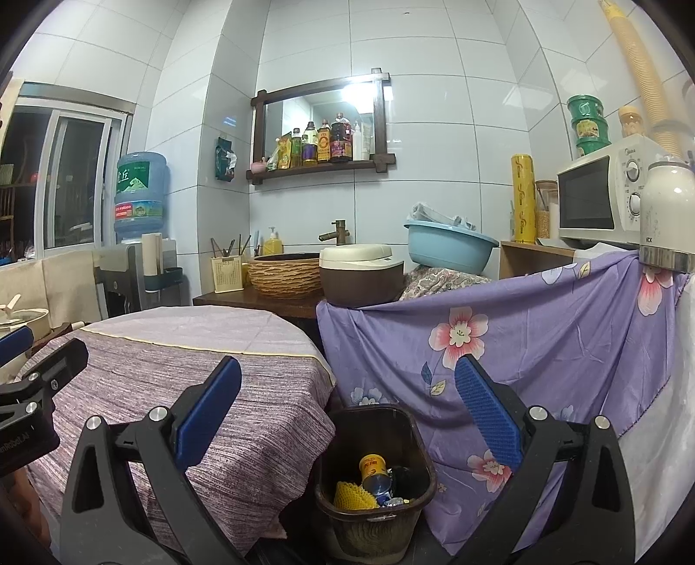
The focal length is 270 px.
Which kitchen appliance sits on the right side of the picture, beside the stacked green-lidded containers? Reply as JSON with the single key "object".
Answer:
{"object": "microwave oven"}
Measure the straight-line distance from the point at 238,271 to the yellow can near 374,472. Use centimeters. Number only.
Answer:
94.3
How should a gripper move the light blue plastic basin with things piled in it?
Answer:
Grip the rim firmly and keep it level
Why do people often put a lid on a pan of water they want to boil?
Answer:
To trap heat so it boils faster
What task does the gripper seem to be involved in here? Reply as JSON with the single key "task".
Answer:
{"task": "putting trash into a bin or picking items out of it"}
